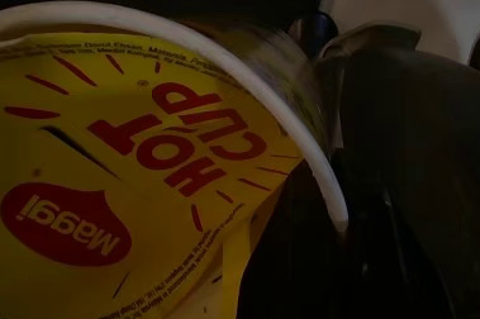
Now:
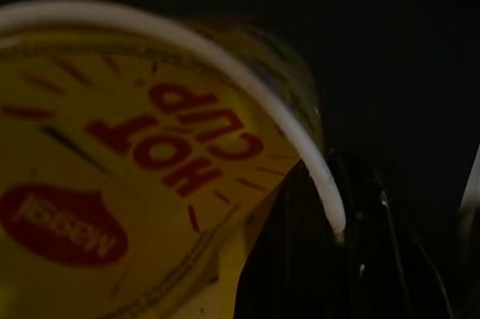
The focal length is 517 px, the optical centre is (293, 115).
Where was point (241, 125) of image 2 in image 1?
moved
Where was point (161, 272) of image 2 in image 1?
moved
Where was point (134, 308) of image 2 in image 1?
moved
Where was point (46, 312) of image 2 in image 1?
on the gripper
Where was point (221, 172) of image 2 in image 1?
moved
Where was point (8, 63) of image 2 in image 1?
on the gripper
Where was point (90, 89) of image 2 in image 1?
on the gripper
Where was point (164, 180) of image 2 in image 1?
moved
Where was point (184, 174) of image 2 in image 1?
moved
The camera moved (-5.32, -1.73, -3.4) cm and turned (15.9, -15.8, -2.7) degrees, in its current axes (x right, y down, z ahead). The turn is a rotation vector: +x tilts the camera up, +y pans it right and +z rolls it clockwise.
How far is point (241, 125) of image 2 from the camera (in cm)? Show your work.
In image 1: it moved, so can't triangulate
Depth by eye ~ 11.4 cm
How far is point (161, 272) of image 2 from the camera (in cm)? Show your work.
In image 1: it moved, so can't triangulate
Depth by eye ~ 12.8 cm
